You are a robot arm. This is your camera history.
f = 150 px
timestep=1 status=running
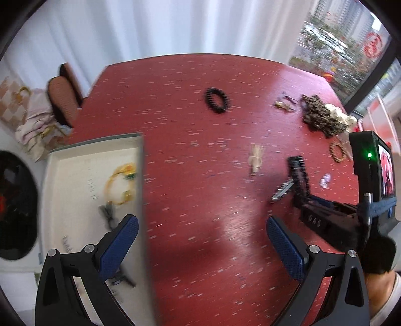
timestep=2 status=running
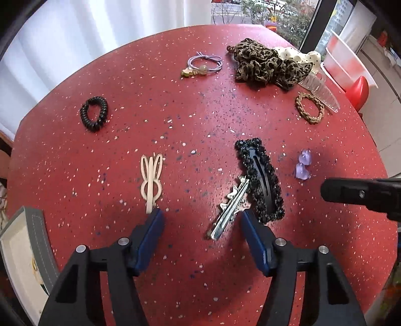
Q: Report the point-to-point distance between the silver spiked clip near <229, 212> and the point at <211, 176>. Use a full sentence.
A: Measured point to point, the silver spiked clip near <229, 212> and the point at <211, 176> are 1.4 inches apart.
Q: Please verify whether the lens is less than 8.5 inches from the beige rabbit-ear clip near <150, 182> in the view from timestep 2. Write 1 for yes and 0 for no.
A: 1
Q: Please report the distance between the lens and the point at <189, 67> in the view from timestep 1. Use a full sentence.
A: The camera's distance to the point at <189, 67> in the view from timestep 1 comes out to 12.2 inches.
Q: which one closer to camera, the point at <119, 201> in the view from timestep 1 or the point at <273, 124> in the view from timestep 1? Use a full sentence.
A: Of the point at <119, 201> in the view from timestep 1 and the point at <273, 124> in the view from timestep 1, the one in front from the camera's view is the point at <119, 201> in the view from timestep 1.
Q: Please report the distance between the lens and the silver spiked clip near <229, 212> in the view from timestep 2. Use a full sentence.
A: The depth of the silver spiked clip near <229, 212> in the view from timestep 2 is 4.8 inches.
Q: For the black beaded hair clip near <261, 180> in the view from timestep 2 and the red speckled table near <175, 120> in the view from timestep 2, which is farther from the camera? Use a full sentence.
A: Of the black beaded hair clip near <261, 180> in the view from timestep 2 and the red speckled table near <175, 120> in the view from timestep 2, the one with the larger depth is the red speckled table.
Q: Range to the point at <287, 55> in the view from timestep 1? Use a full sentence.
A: The camera depth at the point at <287, 55> in the view from timestep 1 is 14.7 inches.
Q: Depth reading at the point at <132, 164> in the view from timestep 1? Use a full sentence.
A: The point at <132, 164> in the view from timestep 1 appears at a camera distance of 8.4 inches.
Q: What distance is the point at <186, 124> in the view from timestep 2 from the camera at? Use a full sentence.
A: From where the picture was taken, the point at <186, 124> in the view from timestep 2 is about 5.9 inches away.
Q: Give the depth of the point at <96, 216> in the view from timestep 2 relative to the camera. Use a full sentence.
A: Measured from the camera, the point at <96, 216> in the view from timestep 2 is 4.7 inches away.
